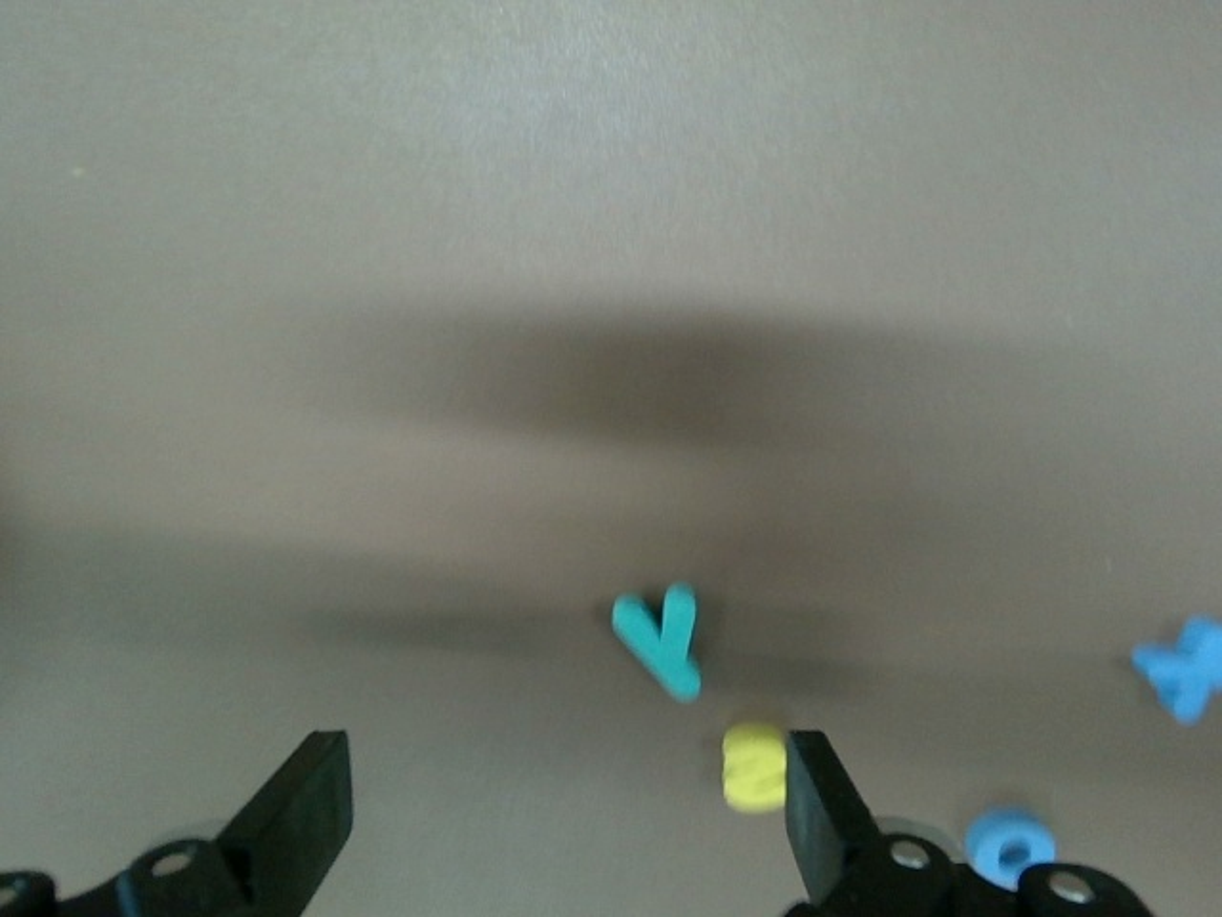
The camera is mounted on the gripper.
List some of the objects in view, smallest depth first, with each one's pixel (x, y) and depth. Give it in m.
yellow plastic piece: [755, 753]; 0.223 m
blue ring: [999, 845]; 0.231 m

